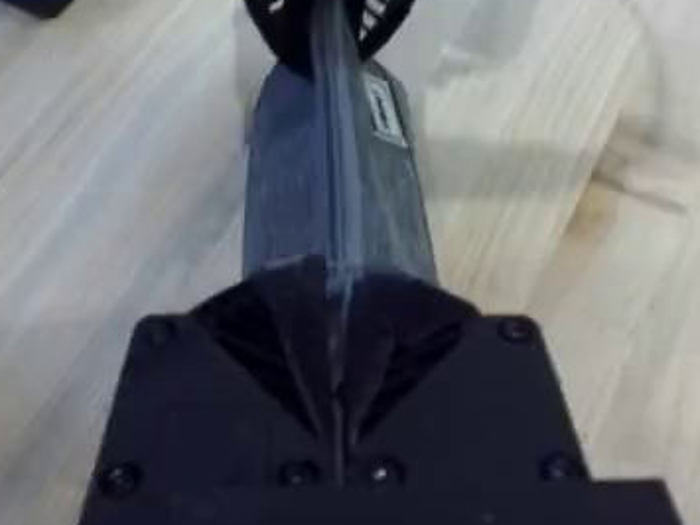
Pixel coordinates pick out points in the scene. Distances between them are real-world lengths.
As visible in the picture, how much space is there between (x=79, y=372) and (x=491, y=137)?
8.60 inches

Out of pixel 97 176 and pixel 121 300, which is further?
pixel 97 176

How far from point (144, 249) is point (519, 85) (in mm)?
202

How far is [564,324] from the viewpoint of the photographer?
0.32 meters

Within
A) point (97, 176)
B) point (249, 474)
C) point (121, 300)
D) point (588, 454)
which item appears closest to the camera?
point (249, 474)

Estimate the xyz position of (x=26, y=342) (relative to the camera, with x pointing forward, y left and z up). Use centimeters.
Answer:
(31.3, 14.1, -3.5)

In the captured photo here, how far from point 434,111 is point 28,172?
20.2 centimetres

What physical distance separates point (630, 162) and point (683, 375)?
10.3 cm

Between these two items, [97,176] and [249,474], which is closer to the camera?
[249,474]

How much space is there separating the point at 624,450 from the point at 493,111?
16.7 cm

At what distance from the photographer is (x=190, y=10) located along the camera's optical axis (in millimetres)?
383

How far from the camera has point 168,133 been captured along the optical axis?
35.4 centimetres

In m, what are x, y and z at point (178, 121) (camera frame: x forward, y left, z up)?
(0.356, 0.086, 0.071)

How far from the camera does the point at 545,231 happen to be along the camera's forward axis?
33.3 cm

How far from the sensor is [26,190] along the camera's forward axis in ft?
1.12

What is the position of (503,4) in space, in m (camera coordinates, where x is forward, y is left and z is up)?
(0.384, -0.083, 0.139)

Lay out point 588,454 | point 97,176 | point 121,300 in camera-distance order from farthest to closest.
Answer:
point 97,176
point 121,300
point 588,454

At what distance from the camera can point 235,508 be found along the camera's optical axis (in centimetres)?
10.8

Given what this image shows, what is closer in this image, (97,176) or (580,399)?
(580,399)

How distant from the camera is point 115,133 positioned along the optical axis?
35.4 cm

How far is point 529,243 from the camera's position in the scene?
33.0cm

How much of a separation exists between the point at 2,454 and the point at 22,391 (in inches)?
1.02

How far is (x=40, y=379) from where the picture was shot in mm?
307
